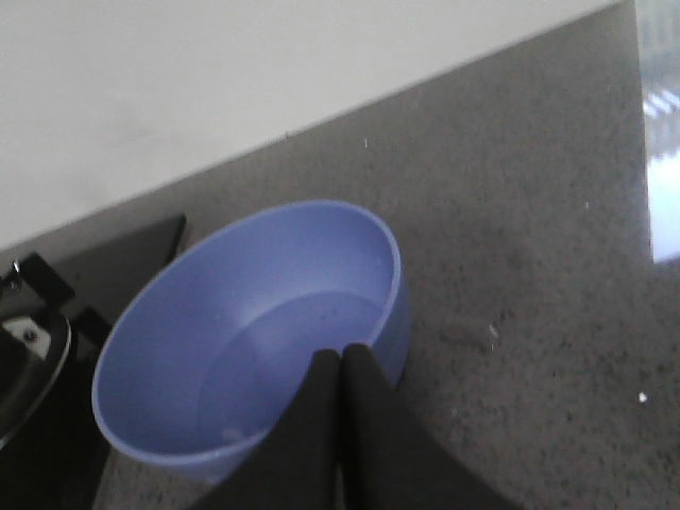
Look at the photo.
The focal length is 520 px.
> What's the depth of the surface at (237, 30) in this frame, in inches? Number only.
20.1
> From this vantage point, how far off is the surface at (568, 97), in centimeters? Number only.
40.5
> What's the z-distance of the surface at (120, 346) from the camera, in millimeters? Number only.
256
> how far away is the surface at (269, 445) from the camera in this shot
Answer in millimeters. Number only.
76
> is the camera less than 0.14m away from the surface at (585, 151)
no
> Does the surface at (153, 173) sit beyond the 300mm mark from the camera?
yes
